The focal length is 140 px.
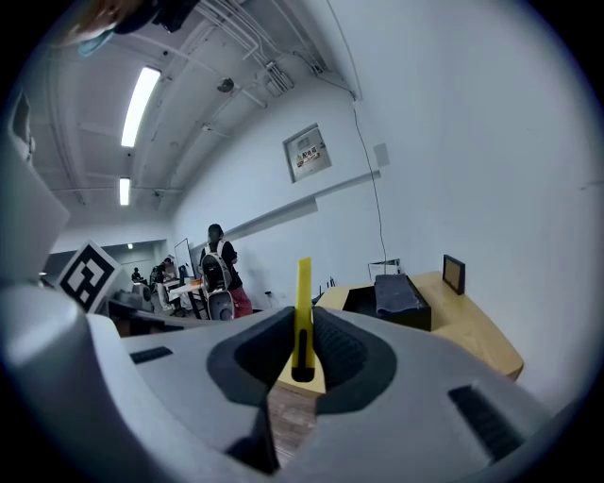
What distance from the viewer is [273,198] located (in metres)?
1.622

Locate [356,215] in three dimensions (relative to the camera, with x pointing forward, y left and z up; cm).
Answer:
(124.1, -48.8, 21.7)

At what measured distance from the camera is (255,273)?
2093mm

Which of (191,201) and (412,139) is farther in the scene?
(191,201)

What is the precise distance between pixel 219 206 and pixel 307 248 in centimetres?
170.6

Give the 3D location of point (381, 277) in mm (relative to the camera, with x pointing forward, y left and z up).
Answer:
(503, -308, -151)

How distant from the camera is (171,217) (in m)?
3.827

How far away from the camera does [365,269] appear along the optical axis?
1254 millimetres

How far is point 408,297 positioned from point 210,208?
291.3 centimetres

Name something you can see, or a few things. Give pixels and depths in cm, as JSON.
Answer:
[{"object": "box", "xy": [362, 301], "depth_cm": 54.2}]

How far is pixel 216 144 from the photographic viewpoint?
7.107ft

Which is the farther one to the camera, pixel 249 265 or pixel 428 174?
pixel 249 265

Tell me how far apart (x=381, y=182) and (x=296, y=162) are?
91.1 cm

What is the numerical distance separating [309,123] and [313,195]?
2.738 feet

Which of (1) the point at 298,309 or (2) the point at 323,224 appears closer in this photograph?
(1) the point at 298,309

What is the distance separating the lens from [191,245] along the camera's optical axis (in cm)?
294.1

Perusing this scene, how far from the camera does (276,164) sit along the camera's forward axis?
1560 mm

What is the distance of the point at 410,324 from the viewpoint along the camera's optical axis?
28.7 centimetres
